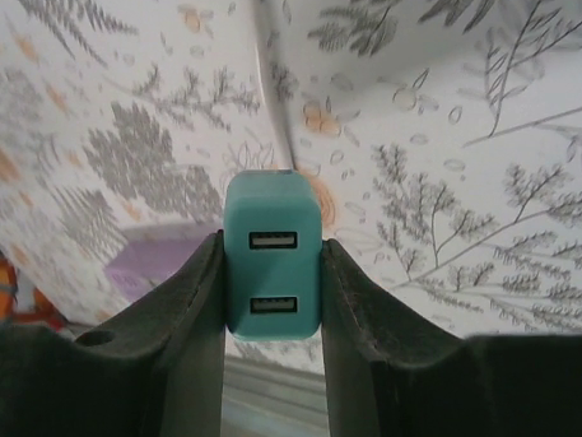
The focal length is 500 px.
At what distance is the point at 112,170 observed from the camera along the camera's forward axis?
0.342 metres

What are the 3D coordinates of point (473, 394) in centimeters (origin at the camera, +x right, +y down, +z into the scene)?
(1.3, 1.2, 3.7)

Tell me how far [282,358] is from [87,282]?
12.11 inches

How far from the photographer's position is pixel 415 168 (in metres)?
0.187

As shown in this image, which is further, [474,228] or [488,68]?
[474,228]

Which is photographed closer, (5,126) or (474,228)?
(474,228)

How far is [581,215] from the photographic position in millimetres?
162

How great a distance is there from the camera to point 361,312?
8.9cm

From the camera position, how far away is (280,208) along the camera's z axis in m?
0.128

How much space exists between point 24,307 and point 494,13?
3.013 feet

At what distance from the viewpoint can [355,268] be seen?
0.379 feet

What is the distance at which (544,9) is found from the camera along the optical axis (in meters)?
0.126

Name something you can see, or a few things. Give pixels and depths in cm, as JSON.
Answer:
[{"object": "teal USB charger plug", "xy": [271, 257], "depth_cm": 13.1}]

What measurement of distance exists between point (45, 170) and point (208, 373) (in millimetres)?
388

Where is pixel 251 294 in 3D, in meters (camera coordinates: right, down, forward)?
(-0.010, 0.020, 0.133)

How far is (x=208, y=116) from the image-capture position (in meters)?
0.238

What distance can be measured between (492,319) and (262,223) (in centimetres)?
13.8

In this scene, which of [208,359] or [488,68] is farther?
[488,68]
